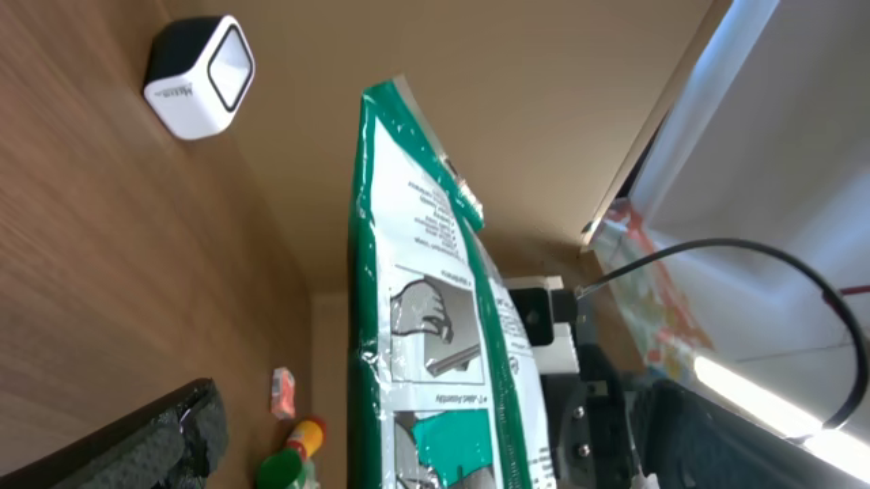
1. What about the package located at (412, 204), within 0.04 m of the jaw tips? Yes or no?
no
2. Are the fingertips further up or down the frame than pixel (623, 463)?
up
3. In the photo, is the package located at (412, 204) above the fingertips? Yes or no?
yes
